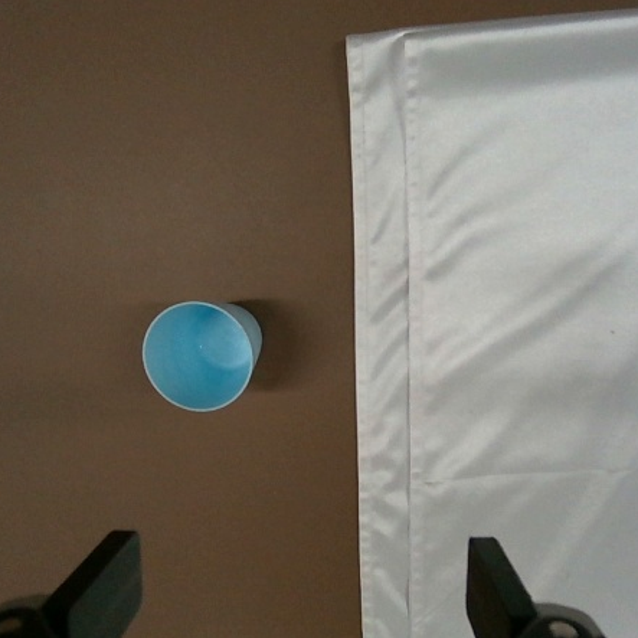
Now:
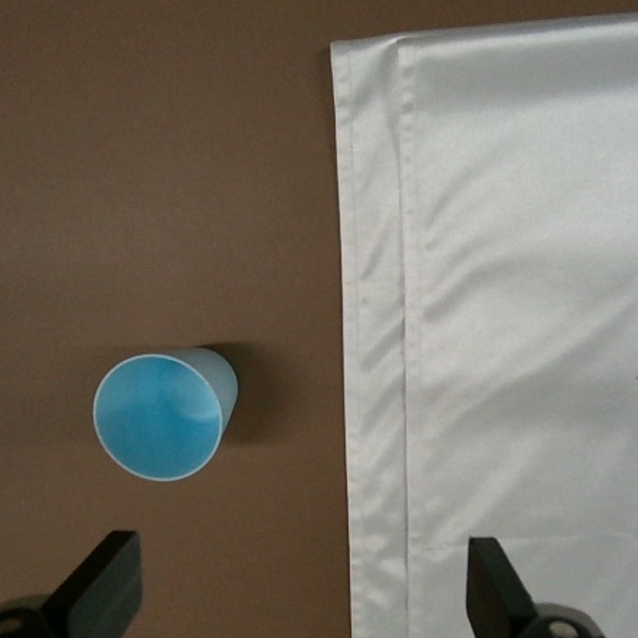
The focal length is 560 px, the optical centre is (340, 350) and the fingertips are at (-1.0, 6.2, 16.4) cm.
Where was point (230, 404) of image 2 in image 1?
[256, 350]
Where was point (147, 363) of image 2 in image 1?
[190, 309]
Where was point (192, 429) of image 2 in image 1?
[223, 372]
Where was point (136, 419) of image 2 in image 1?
[177, 359]
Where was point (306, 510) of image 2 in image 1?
[320, 447]
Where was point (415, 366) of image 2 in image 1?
[417, 320]
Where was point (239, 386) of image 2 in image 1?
[263, 337]
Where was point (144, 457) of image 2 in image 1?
[184, 391]
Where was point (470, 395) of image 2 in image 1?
[465, 346]
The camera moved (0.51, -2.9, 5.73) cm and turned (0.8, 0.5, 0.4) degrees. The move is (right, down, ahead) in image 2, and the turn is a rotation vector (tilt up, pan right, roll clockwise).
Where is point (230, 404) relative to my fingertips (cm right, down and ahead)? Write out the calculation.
In image 1: (256, 350)
Lens distortion: small
With the camera's turn undone = (256, 350) rotated by (-0.8, -0.5, -0.4) degrees = (251, 358)
Shift in y = 358 - 404 = -46 px
Pixels from centre = 358 - 350 = 8 px
Depth = (focal length * move down - pixels from centre * move ahead) / shift = (560 * (-2.9) - 8 * 5.73) / (-46) = (-1624 - 45.84) / (-46) = -1669.84 / (-46) = 36.3 cm
Right of the camera = (x - centre x) * depth / focal length = (230 - 340) * 36.3 / 560 = -7.1 cm
Down from the camera = (y - centre y) * depth / focal length = (404 - 350) * 36.3 / 560 = 3.5 cm
Offset = (right, down, depth) - fingertips = (-7.1, 3.5, 36.3) - (-1.0, 6.2, 16.4) = (-6.1, -2.7, 19.9) cm
Between the fingers? no
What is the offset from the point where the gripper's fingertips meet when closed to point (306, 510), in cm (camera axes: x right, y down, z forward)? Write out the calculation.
In image 1: (320, 447)
Lens distortion: small
With the camera's turn undone = (320, 447) rotated by (-0.8, -0.5, -0.4) degrees = (316, 455)
Shift in y = 455 - 510 = -55 px
Pixels from centre = 455 - 350 = 105 px
Depth = (focal length * move down - pixels from centre * move ahead) / shift = (560 * (-2.9) - 105 * 5.73) / (-55) = (-1624 - 601.65) / (-55) = -2225.65 / (-55) = 40.5 cm
Right of the camera = (x - centre x) * depth / focal length = (306 - 340) * 40.5 / 560 = -2.5 cm
Down from the camera = (y - centre y) * depth / focal length = (510 - 350) * 40.5 / 560 = 11.6 cm
Offset = (right, down, depth) - fingertips = (-2.5, 11.6, 40.5) - (-1.0, 6.2, 16.4) = (-1.5, 5.4, 24.1) cm
Between the fingers? no
